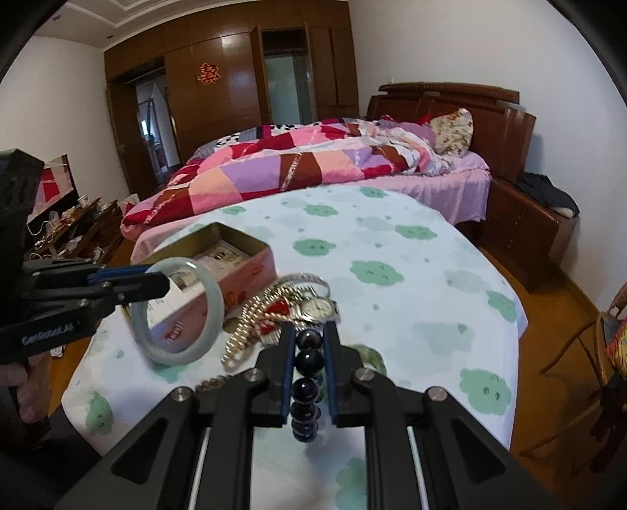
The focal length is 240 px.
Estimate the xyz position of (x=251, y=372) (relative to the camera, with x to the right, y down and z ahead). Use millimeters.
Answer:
(-20, 38, 80)

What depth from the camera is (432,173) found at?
1.05 meters

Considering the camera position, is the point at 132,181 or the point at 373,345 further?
the point at 132,181

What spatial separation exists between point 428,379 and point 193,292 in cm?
29.9

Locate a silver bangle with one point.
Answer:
(307, 277)

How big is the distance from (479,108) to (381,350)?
1796 millimetres

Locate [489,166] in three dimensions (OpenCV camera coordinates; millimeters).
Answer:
(1153, -637, 1085)

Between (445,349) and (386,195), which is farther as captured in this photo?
(386,195)

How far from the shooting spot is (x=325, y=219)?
1.403ft

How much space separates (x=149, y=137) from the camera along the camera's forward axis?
3187 mm

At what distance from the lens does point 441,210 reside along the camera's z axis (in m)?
1.07

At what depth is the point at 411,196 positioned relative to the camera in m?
1.01

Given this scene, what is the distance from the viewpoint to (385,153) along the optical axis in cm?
108.7

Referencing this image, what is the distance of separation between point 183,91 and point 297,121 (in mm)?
1982

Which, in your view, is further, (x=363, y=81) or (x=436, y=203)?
(x=363, y=81)

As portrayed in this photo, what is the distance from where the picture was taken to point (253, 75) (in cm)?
239.2

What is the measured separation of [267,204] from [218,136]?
3030 mm

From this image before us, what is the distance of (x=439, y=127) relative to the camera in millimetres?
1260
